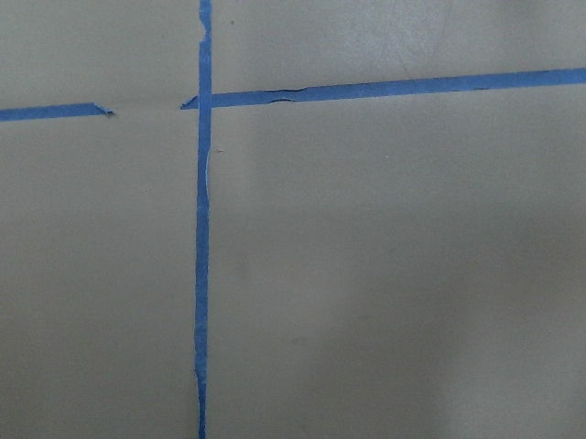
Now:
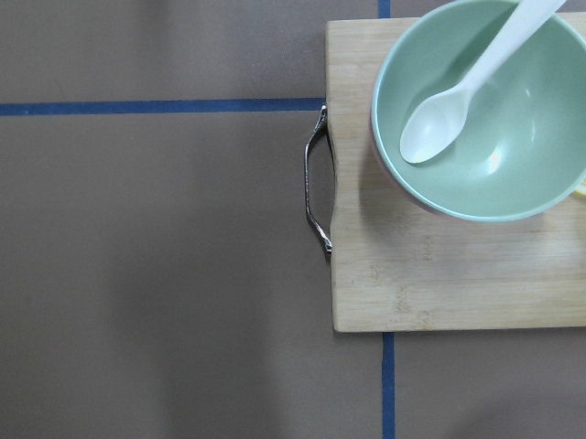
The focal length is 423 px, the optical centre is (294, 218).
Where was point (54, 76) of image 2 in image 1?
[391, 50]
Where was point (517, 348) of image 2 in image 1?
out of view
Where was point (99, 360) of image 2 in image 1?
[454, 397]
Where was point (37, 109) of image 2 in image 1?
[371, 90]
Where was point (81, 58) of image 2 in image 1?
[424, 28]
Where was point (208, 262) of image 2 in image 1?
out of view
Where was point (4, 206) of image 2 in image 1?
[331, 204]
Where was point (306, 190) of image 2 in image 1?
out of view
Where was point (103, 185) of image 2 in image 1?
[457, 177]
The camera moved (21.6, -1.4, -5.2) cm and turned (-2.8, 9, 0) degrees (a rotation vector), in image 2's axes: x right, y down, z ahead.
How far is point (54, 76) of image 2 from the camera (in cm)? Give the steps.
Same point in image 1: (391, 50)
Lens distortion: small
Corrected for the turn = (391, 50) rotated by (2.8, -9, 0) degrees = (324, 30)
Shift in x = 324 − 54 = 270 px
Pixels from centre = 324 − 294 = 30 px
Depth = (focal length × move right − pixels from centre × move ahead) ÷ shift = (423 × 21.6 − 30 × (-5.2)) ÷ 270 = (9136.8 − (-156)) ÷ 270 = 9292.8 ÷ 270 = 34.4 cm
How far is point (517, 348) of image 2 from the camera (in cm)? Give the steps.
Same point in image 1: out of view, so can't triangulate
Depth ≈ 33.3 cm
